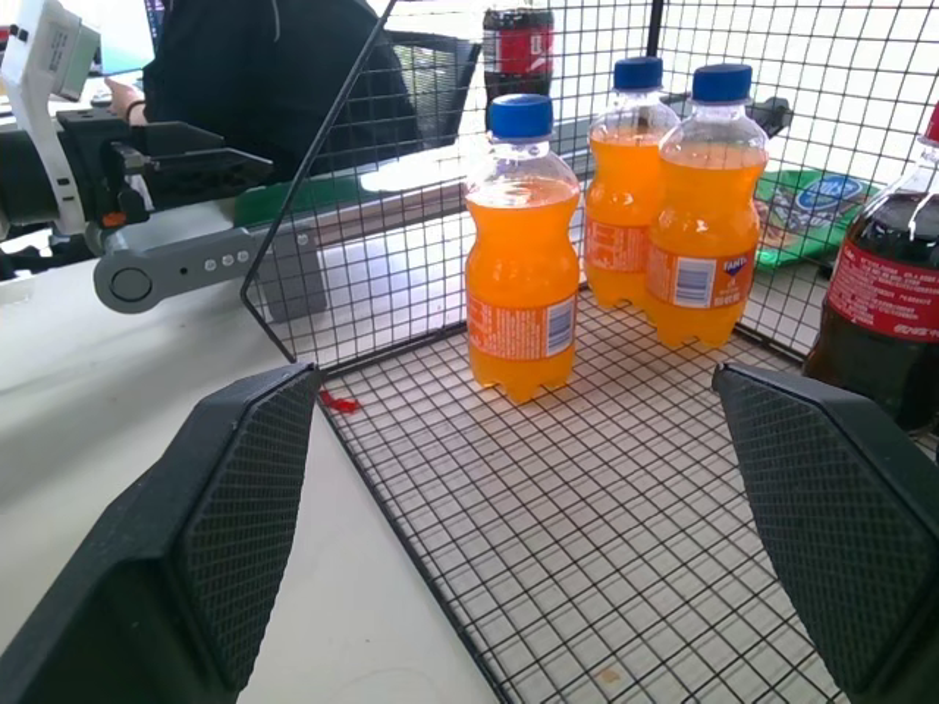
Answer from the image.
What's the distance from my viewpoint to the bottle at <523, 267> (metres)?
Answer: 0.288 m
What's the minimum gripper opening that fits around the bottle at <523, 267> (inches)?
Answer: 2.0 in
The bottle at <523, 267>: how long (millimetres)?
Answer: 159 mm
